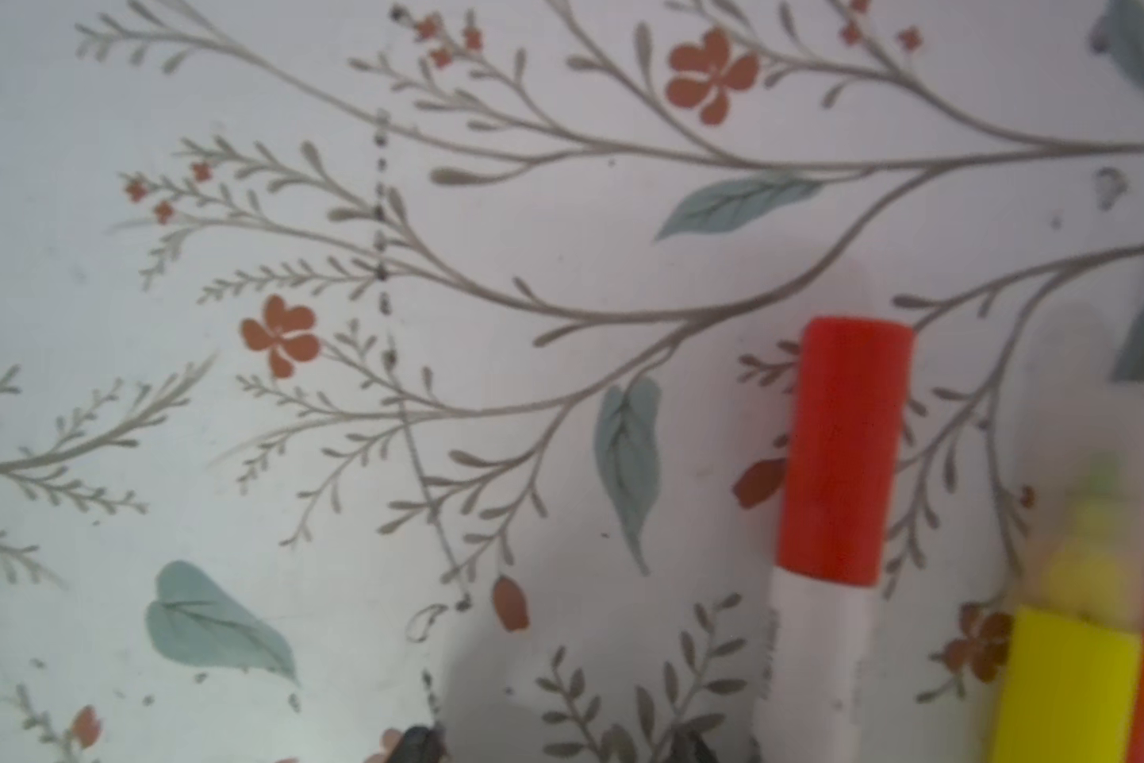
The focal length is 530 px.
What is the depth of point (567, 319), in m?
0.10
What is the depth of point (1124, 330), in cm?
9.2
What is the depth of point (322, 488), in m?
0.10
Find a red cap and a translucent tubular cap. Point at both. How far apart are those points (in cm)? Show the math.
Red cap: at (855, 355), depth: about 8.1 cm
Translucent tubular cap: at (1104, 434), depth: about 9.2 cm
Offset in the image plane: about 5.1 cm
Depth offset = 9.2 - 8.1 = 1.1 cm
Straight-line distance = sqrt(offset in the image plane^2 + depth offset^2) = sqrt(5.1^2 + 1.1^2) = 5.2 cm
